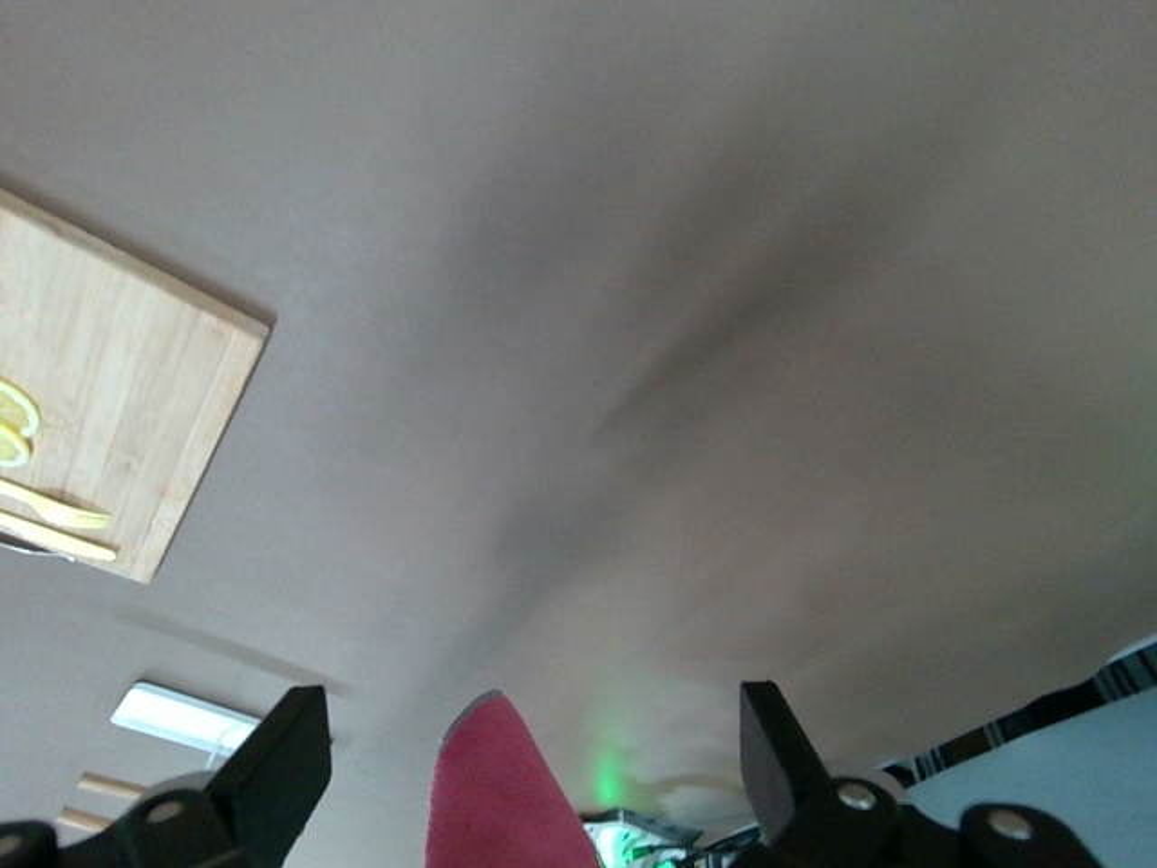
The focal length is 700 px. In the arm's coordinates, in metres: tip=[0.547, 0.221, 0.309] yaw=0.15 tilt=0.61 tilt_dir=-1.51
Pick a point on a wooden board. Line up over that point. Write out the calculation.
Wooden board: pixel (134, 362)
Where the gripper would land: (588, 184)
Offset right in the image ≈ -0.305 m
Offset up in the image ≈ -0.117 m
Image right, in the arm's axes = (cos(yaw), sin(yaw)) = (cos(0.15), sin(0.15)) = (0.989, 0.149)
Image up, in the arm's axes = (-sin(yaw), cos(yaw)) = (-0.149, 0.989)
Move = offset right · image right + offset up · image up = -0.305 · (0.989, 0.149) + (-0.117) · (-0.149, 0.989) = (-0.284, -0.161) m
Goal = tip + move = (0.547, 0.221) + (-0.284, -0.161) = (0.263, 0.060) m
Distance to move = √((-0.284)² + (-0.161)²) = 0.326 m
Lined up before moving (within 0.02 m)? 0.326 ≥ 0.02, so no
